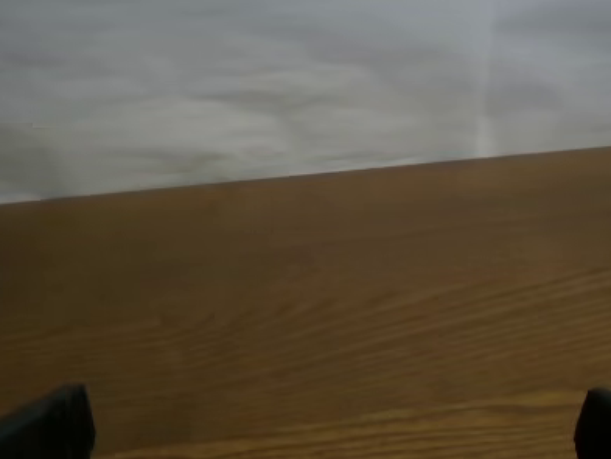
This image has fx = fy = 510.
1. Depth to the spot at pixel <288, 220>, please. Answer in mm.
541 millimetres
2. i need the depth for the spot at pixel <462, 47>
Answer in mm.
587 millimetres
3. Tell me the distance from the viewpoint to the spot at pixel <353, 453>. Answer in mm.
285 millimetres
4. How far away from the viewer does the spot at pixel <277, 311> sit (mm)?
403 millimetres
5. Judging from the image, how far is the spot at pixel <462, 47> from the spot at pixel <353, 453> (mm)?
483 millimetres
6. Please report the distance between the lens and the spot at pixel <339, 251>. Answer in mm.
477 millimetres
